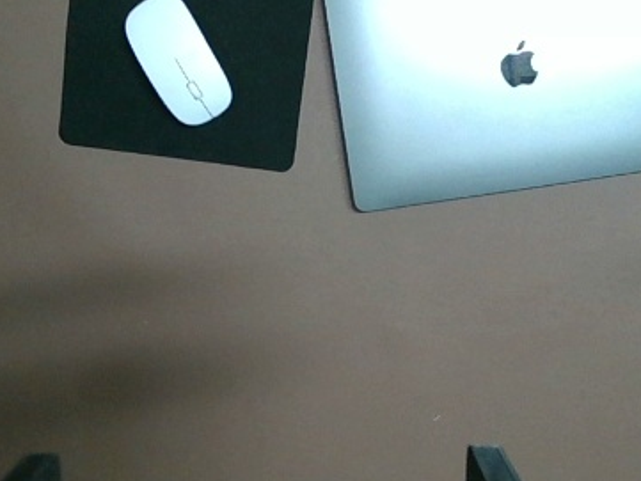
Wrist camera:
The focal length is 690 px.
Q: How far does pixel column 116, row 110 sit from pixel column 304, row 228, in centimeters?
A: Approx. 19.3 cm
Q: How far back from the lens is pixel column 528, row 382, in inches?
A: Approx. 24.9 in
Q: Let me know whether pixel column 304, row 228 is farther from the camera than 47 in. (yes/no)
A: No
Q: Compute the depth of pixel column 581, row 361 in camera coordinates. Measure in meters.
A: Approx. 0.629 m
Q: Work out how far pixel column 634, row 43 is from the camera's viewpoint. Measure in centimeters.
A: Approx. 56.9 cm
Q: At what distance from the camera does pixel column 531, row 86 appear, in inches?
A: Approx. 22.7 in
